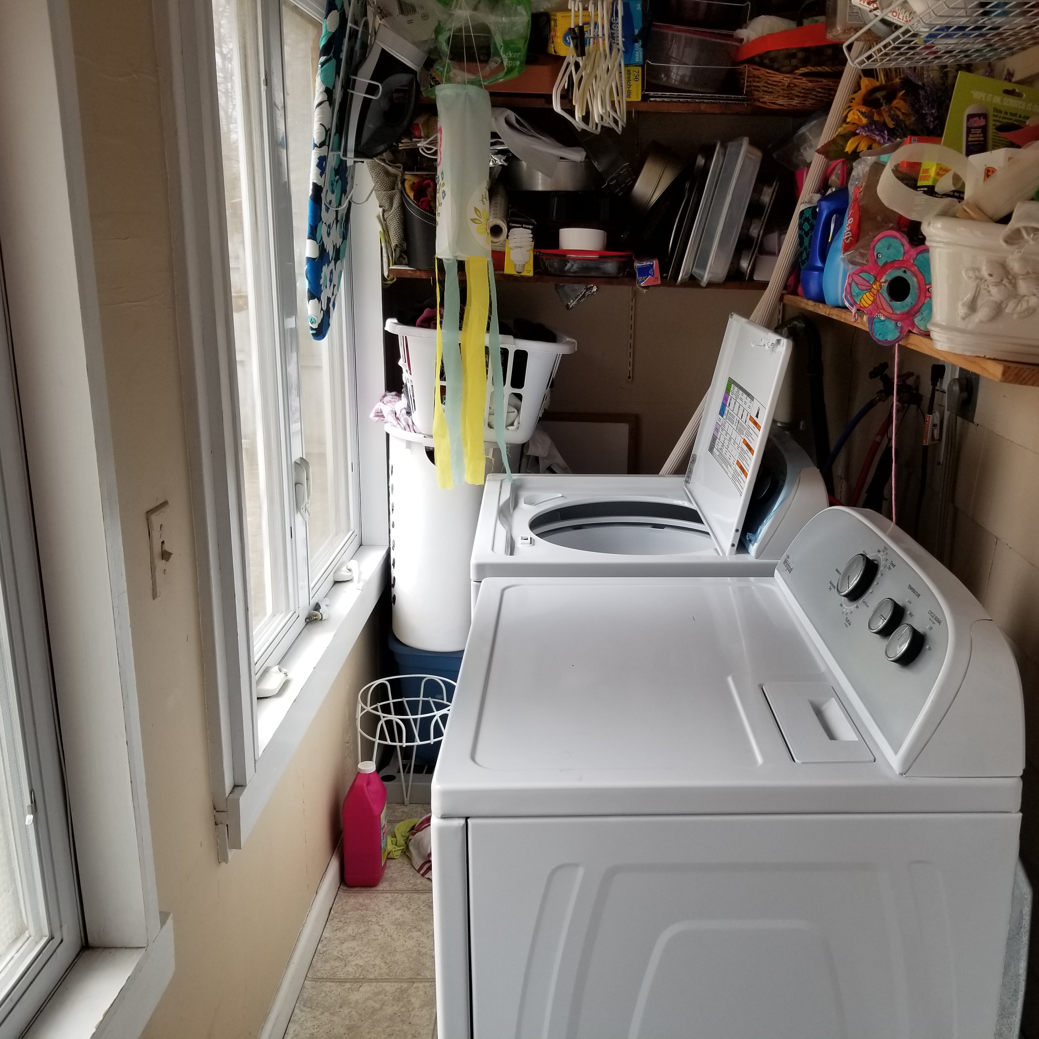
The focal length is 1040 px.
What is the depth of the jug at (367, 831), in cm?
249.5
